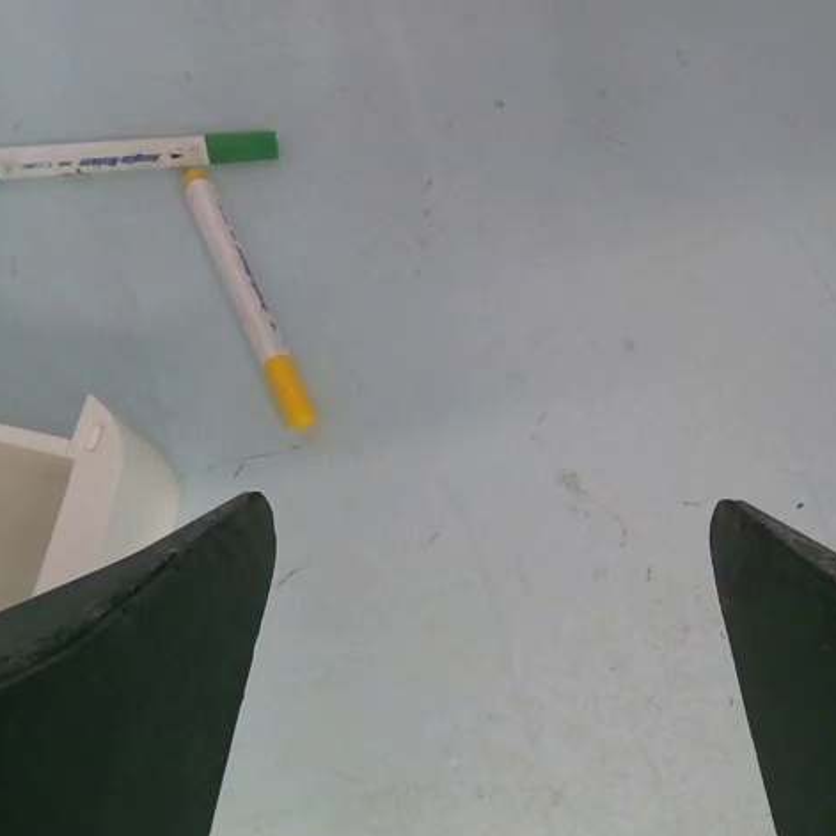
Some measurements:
Coming at the teal-capped marker at (174, 151) from the side opposite the gripper: is that from the left or right in the image? left
A hand reaching in from which edge of the photo is more likely to knock the white marker at (284, 380), left or right? left
Splitting the image down the middle and listing items per half, on which half's list, left or right, does the white marker at (284, 380) not appear? right
Moving your eyes downward from the top of the picture, which do you hit first: the teal-capped marker at (174, 151) or the white marker at (284, 380)? the teal-capped marker
Which is nearer to bumping into the top border of the picture: the teal-capped marker at (174, 151) or the white marker at (284, 380)? the teal-capped marker
